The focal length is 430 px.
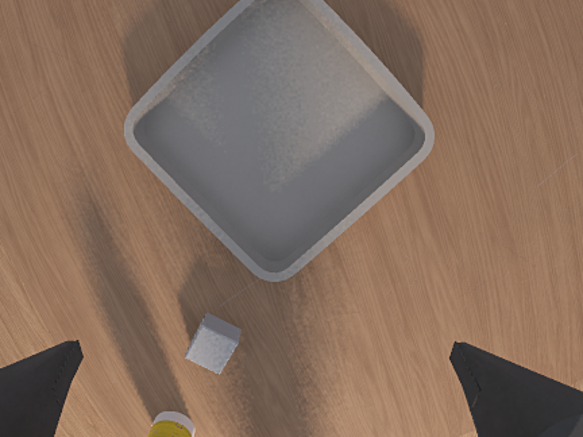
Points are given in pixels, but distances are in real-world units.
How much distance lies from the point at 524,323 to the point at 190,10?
1.357 feet

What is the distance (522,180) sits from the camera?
0.344m

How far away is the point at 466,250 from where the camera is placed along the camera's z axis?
0.359m

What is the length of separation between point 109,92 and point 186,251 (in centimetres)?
14.8

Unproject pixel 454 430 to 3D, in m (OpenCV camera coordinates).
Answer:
(0.178, 0.228, 0.409)

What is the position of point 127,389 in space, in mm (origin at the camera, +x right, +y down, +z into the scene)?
(-164, 172, 391)

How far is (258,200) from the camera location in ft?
1.127

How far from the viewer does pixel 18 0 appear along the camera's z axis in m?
0.299

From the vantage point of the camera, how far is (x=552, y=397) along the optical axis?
78 millimetres

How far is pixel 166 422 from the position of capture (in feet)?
1.241

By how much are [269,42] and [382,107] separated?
0.101 m

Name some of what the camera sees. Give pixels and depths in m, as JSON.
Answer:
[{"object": "tray", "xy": [278, 128], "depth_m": 0.330}, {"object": "block", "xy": [213, 343], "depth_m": 0.348}]

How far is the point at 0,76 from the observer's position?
0.315 metres

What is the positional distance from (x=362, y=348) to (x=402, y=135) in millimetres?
192

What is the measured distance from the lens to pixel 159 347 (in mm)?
379
